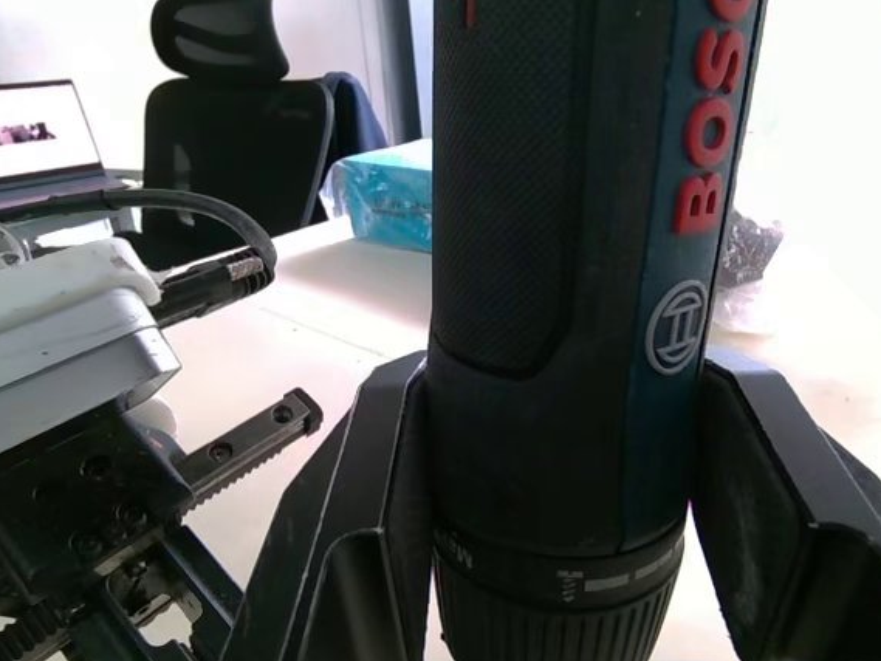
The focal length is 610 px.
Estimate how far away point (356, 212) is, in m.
0.67
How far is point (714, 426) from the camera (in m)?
0.08
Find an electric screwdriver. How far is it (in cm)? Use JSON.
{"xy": [593, 89], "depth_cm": 5.7}
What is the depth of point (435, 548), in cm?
8.8
